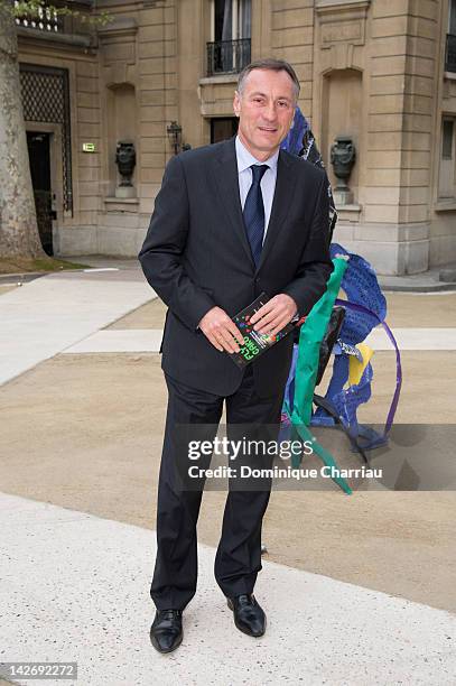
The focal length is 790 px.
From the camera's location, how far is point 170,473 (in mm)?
3041

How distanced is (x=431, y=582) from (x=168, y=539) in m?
1.31

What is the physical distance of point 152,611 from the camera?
3.26 meters

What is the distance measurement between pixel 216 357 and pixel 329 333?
6.66 feet

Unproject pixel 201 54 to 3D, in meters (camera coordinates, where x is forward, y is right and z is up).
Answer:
(17.33, -0.59, 6.37)

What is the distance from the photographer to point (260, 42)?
16.3 metres

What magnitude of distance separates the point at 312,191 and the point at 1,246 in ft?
45.2

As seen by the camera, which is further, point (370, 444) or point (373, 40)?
point (373, 40)

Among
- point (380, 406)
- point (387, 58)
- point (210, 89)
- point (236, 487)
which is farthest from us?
point (210, 89)

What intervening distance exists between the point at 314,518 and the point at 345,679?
1518 millimetres

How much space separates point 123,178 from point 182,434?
16856 millimetres

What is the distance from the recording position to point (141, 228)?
1880 centimetres

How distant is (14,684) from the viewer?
2.79m

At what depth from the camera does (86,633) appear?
10.1ft

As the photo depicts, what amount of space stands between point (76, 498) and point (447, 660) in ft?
7.71

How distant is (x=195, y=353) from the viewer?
9.67ft

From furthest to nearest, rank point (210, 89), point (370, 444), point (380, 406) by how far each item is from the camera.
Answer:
point (210, 89) > point (380, 406) > point (370, 444)

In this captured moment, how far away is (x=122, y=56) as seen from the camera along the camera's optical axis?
60.5 feet

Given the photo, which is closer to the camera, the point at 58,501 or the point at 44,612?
the point at 44,612

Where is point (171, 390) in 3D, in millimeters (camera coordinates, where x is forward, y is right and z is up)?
(3047, -217, -185)

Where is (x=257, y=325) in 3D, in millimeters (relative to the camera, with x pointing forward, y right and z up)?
(2836, 105, 63)

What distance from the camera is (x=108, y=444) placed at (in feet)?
18.0
